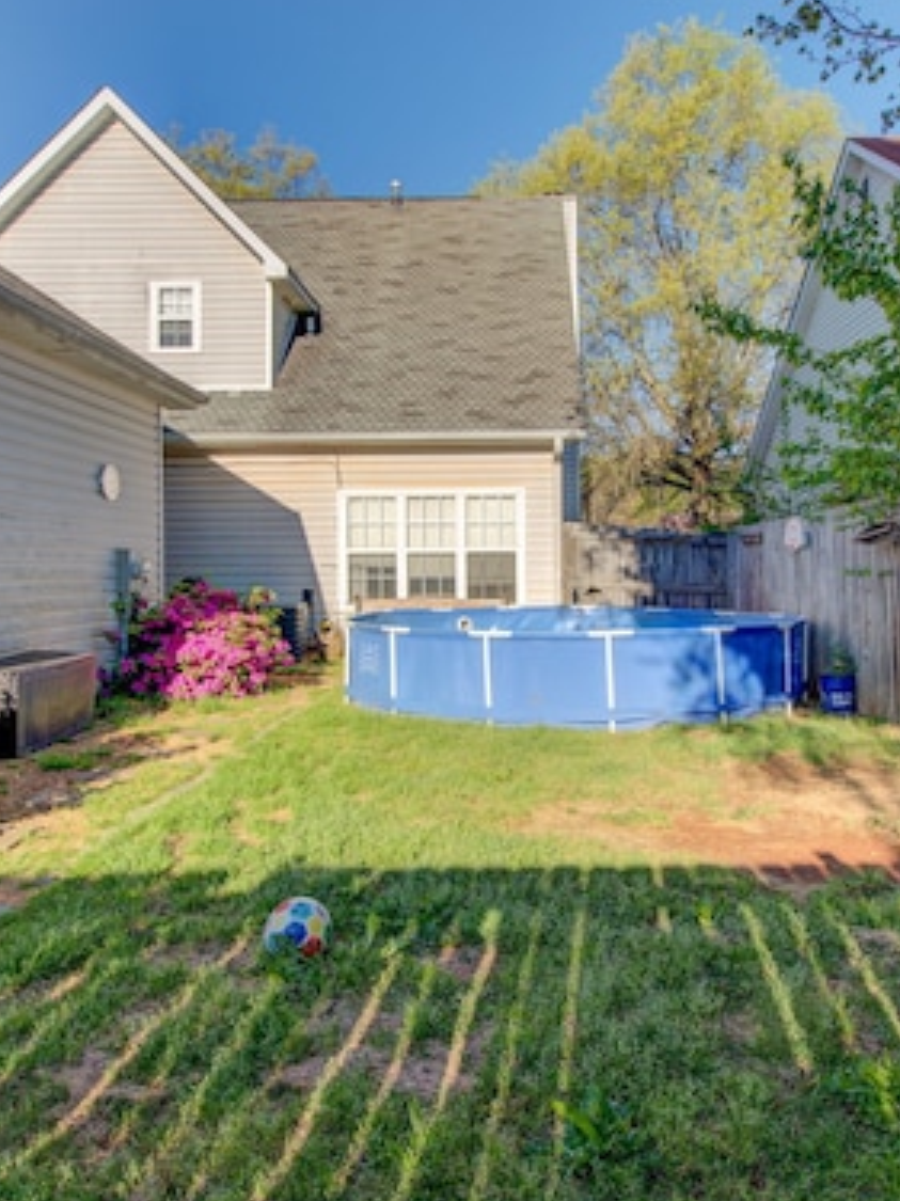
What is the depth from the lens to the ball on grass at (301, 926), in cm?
316.6
